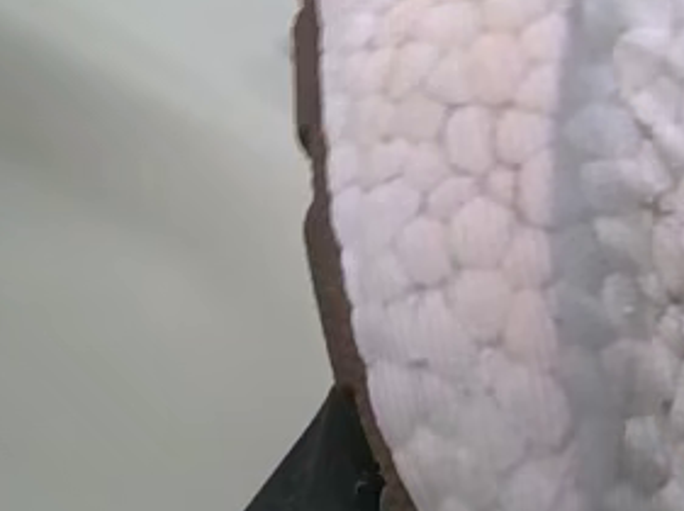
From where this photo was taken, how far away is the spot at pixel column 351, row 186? about 6.4 centimetres
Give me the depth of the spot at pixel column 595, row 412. about 5.6 centimetres
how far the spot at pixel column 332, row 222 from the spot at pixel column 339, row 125 about 0.7 centimetres
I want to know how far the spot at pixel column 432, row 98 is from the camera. about 6.2 centimetres
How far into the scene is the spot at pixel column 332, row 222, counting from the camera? about 6.5 centimetres
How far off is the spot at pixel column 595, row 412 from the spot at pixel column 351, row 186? about 2.2 centimetres
